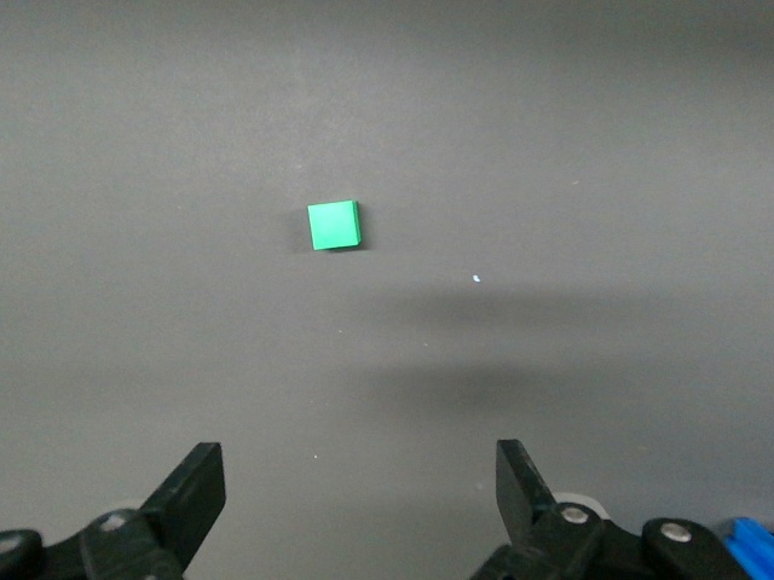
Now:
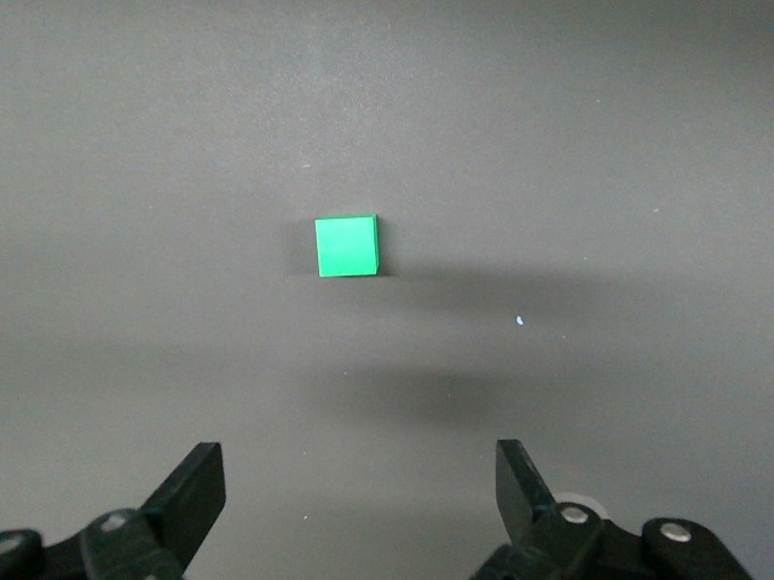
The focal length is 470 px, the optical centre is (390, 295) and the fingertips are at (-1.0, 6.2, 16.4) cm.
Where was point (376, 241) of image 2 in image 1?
[357, 219]
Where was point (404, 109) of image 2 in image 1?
[372, 118]
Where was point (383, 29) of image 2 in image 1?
[352, 58]
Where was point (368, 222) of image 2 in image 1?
[349, 205]
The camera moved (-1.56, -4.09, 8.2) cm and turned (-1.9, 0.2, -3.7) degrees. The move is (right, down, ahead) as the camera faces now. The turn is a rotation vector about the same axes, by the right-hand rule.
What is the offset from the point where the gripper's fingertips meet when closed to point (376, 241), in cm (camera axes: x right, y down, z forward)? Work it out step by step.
In image 1: (357, 219)
Lens distortion: small
With the camera's turn undone = (357, 219) rotated by (1.9, -0.2, 3.7) degrees = (361, 201)
Parallax in y = 201 - 241 = -40 px
Pixels from centre = 201 - 295 = -94 px
Depth = (focal length * move down - pixels from centre * move ahead) / parallax = (470 * (-4.09) - (-94) * 8.2) / (-40) = (-1922.3 - (-770.8)) / (-40) = -1151.5 / (-40) = 28.8 cm
Right of the camera = (x - centre x) * depth / focal length = (376 - 390) * 28.8 / 470 = -0.9 cm
Down from the camera = (y - centre y) * depth / focal length = (241 - 295) * 28.8 / 470 = -3.3 cm
Offset = (right, down, depth) - fingertips = (-0.9, -3.3, 28.8) - (-1.0, 6.2, 16.4) = (0.1, -9.5, 12.4) cm
Between the fingers? no
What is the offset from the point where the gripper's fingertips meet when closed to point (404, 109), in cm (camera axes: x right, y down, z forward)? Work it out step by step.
In image 1: (372, 118)
Lens distortion: small
With the camera's turn undone = (372, 118) rotated by (1.9, -0.2, 3.7) degrees = (382, 99)
Parallax in x = 382 - 404 = -22 px
Pixels from centre = 382 - 390 = -8 px
Depth = (focal length * move right - pixels from centre * move ahead) / parallax = (470 * (-1.56) - (-8) * 8.2) / (-22) = (-733.2 - (-65.6)) / (-22) = -667.6 / (-22) = 30.3 cm
Right of the camera = (x - centre x) * depth / focal length = (404 - 390) * 30.3 / 470 = 0.9 cm
Down from the camera = (y - centre y) * depth / focal length = (109 - 295) * 30.3 / 470 = -12.0 cm
Offset = (right, down, depth) - fingertips = (0.9, -12.0, 30.3) - (-1.0, 6.2, 16.4) = (1.9, -18.2, 13.9) cm
Between the fingers? no
